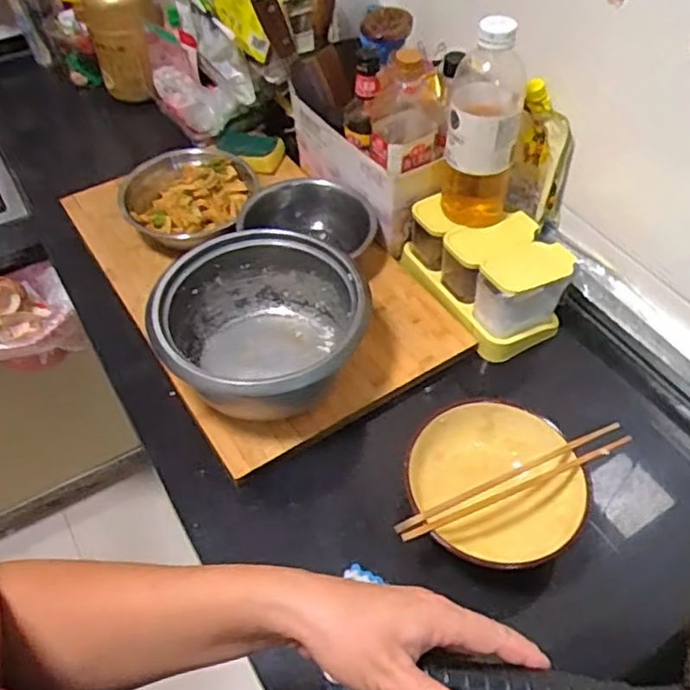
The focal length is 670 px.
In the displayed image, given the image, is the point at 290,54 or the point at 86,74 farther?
the point at 86,74

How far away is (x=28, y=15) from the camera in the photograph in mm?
1136

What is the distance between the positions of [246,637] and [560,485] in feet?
1.298

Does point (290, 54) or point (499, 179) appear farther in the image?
point (290, 54)

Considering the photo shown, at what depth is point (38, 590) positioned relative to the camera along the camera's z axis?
39.3 centimetres

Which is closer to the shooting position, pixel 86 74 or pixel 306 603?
pixel 306 603

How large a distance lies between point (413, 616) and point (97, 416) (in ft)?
3.731

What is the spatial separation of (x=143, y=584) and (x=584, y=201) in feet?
2.420

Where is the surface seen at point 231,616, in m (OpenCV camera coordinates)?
(-0.064, 0.152, 0.373)

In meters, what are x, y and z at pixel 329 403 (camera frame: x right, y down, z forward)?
(-0.018, 0.066, 0.748)

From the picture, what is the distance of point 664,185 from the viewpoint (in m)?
0.838

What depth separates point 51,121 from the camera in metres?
1.297

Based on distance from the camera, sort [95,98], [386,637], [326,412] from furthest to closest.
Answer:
[95,98] → [326,412] → [386,637]

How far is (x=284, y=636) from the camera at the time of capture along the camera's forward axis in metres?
0.376

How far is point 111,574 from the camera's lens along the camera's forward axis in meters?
0.398

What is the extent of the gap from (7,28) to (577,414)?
3.770 feet

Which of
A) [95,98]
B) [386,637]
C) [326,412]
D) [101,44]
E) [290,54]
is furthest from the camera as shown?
[95,98]

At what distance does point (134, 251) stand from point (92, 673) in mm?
622

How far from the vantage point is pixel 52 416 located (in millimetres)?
1363

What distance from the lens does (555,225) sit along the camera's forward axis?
0.848 m

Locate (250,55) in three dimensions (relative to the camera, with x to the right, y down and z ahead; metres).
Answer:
(-0.133, -0.405, 0.932)

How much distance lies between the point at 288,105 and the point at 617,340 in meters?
0.573

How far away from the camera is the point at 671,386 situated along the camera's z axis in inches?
30.67
